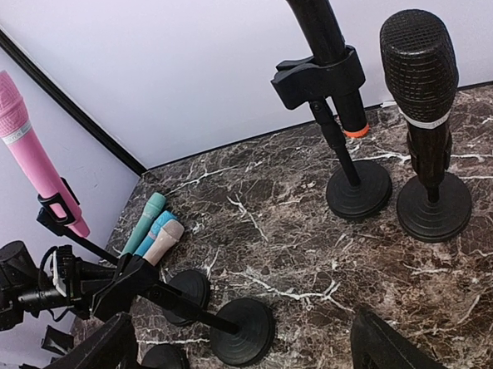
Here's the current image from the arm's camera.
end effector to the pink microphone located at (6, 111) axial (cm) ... 15.1
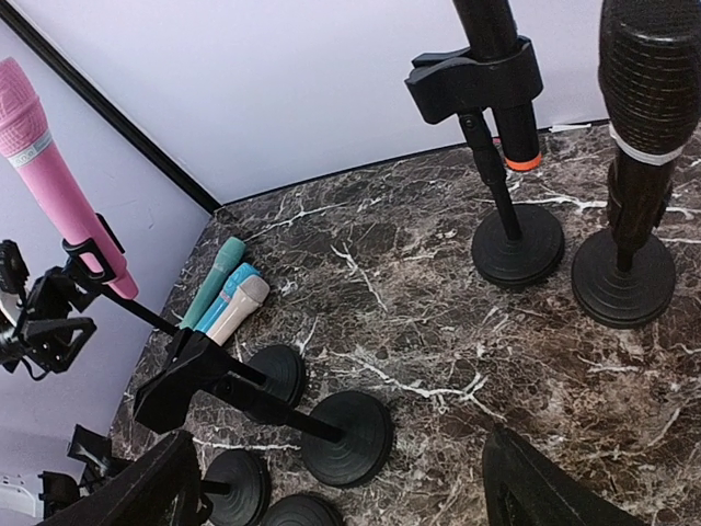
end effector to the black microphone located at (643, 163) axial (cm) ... 6.7
